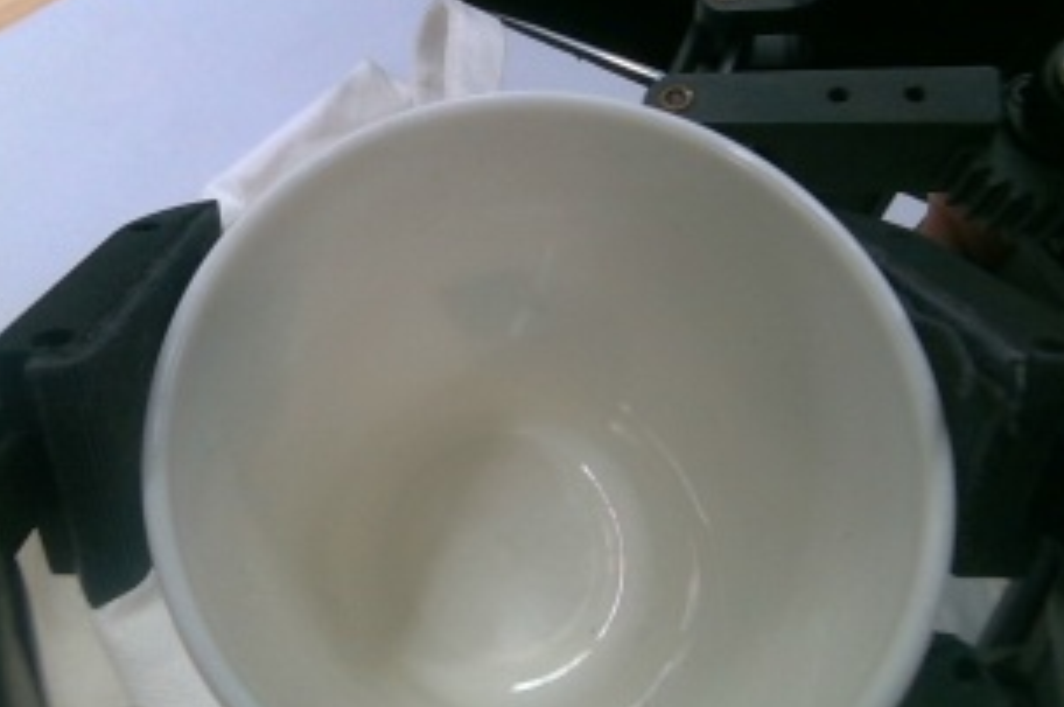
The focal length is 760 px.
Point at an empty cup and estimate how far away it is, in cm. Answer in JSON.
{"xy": [540, 481], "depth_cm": 12.1}
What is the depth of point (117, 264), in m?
0.088
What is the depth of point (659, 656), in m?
0.100
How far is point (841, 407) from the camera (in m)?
0.084
